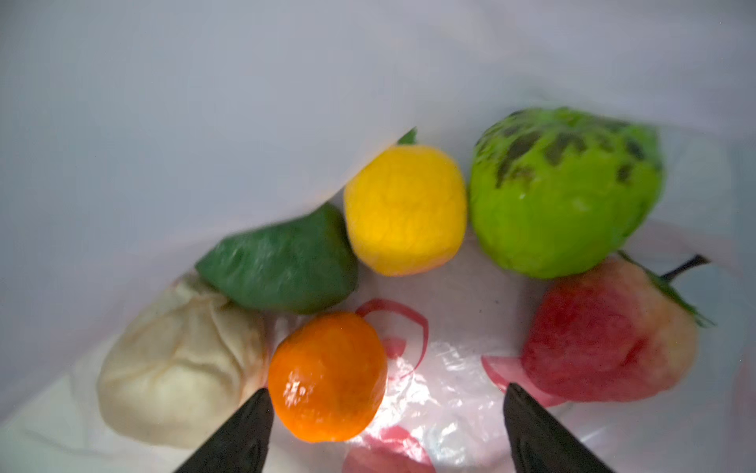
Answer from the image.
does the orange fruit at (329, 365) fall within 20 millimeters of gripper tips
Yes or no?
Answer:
No
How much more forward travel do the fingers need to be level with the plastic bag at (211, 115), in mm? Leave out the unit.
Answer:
147
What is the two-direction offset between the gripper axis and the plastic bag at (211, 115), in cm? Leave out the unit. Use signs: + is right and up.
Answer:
-12, 8
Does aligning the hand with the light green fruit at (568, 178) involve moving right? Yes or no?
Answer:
Yes
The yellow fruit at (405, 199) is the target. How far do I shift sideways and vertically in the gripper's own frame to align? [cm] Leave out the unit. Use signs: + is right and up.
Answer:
1, 5
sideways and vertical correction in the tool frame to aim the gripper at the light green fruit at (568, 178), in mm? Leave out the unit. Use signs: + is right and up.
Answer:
68, 65
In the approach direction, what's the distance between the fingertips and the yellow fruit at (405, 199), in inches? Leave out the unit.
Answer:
2
